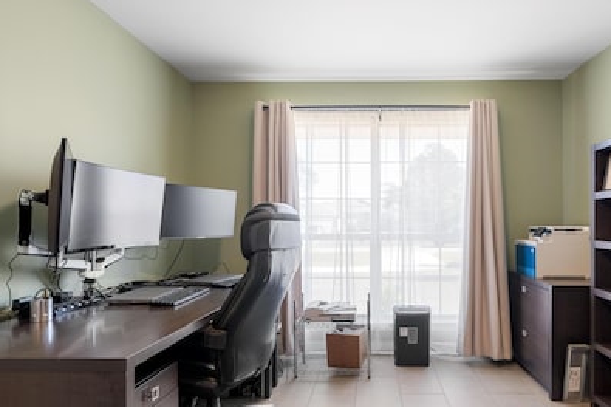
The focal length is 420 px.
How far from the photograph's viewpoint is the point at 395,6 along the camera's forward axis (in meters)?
2.49

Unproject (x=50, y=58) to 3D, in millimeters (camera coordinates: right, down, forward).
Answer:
(-1271, -739, 2391)

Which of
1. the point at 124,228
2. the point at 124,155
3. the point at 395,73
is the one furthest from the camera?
the point at 395,73

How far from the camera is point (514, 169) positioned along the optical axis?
349 centimetres

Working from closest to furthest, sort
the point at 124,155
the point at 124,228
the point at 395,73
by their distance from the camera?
the point at 124,228 → the point at 124,155 → the point at 395,73

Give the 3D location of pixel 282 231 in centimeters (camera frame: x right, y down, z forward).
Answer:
(-10, 14, 208)

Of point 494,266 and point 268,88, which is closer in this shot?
point 494,266

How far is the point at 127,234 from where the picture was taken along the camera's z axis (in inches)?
94.5

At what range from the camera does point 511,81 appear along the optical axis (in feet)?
11.6

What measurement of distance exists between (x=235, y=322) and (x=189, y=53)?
2.28 meters

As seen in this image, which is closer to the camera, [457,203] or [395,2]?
[395,2]

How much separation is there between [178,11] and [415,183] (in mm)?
2165

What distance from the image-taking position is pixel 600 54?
2.90 m

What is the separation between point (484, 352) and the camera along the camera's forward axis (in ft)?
10.7

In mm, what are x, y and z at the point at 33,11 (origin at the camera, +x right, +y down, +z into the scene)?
(-1287, -927, 2292)

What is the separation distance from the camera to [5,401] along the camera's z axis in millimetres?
1416

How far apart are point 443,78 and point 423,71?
219 millimetres

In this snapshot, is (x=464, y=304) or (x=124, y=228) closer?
(x=124, y=228)

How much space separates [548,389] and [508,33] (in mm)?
2485

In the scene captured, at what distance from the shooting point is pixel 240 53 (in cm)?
336

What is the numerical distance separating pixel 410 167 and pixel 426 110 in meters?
0.53

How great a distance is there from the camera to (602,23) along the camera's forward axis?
250 cm

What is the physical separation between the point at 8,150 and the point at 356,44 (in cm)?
215
